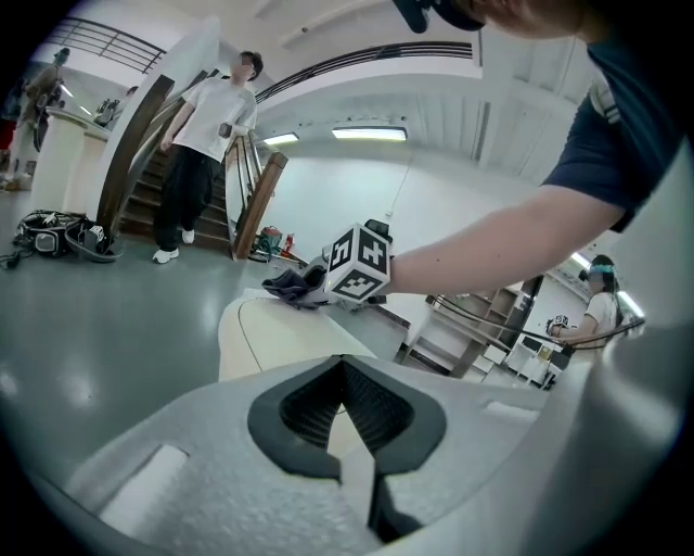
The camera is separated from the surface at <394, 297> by 2.12 metres.
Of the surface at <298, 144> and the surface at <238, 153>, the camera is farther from the surface at <298, 144>.
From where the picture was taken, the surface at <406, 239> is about 2.08 metres away.
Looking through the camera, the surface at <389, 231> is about 2.20 metres away.
